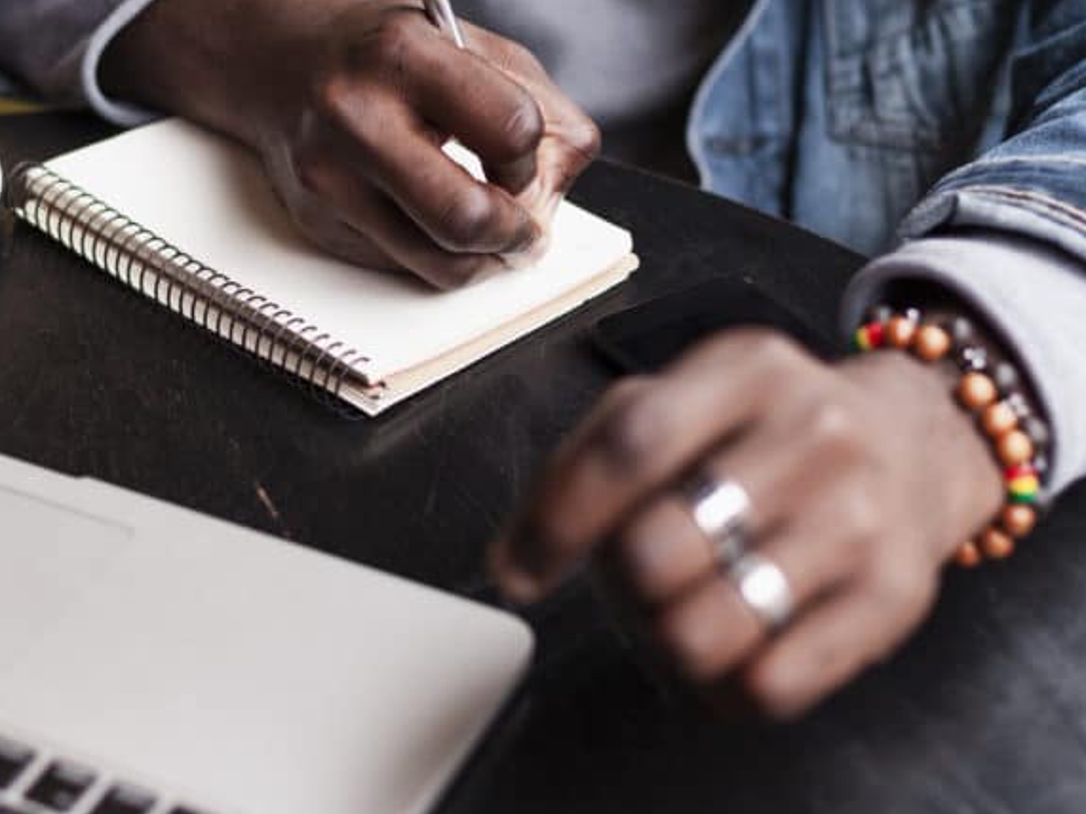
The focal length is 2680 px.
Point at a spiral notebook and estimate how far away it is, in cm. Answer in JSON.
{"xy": [278, 278], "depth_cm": 93.5}
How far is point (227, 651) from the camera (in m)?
0.779
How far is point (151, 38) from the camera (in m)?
1.042
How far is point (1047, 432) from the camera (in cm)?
82.7
